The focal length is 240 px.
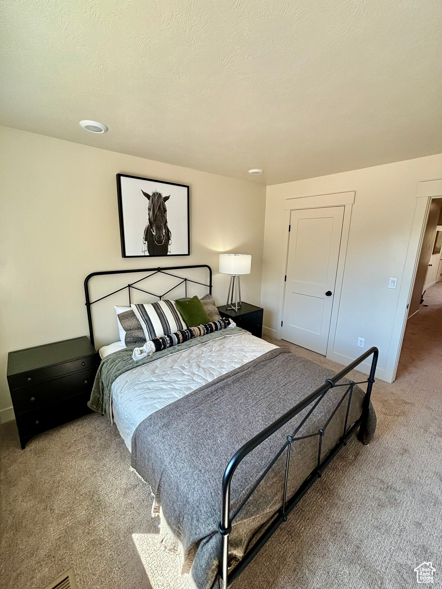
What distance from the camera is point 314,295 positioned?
355 cm

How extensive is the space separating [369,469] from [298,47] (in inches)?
104

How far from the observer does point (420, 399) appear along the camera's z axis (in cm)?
261

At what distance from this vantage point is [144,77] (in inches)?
50.3

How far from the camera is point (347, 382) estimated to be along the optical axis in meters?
1.83

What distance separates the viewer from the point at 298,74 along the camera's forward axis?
1.24m

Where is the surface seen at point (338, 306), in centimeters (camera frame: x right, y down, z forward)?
(161, 16, 330)

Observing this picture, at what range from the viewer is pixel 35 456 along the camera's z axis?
6.13ft

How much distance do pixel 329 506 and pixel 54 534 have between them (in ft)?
5.48

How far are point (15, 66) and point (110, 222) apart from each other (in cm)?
134

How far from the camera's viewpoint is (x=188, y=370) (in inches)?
78.6

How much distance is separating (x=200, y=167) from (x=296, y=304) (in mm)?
2393

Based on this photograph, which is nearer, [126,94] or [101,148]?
[126,94]

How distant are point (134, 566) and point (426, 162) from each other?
3.89 meters

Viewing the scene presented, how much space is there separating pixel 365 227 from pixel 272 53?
238 centimetres

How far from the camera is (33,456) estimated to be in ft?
6.12

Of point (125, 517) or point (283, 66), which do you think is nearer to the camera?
point (283, 66)

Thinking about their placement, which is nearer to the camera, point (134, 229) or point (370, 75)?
point (370, 75)

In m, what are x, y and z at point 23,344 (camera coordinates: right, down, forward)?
(-1.79, 0.45, 2.17)

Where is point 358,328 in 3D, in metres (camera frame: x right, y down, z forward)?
(1.80, 0.44, 3.14)

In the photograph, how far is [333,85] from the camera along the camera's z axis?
51.9 inches

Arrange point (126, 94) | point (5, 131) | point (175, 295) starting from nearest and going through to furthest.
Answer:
point (126, 94), point (5, 131), point (175, 295)

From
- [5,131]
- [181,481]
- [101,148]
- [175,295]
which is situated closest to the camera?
[181,481]
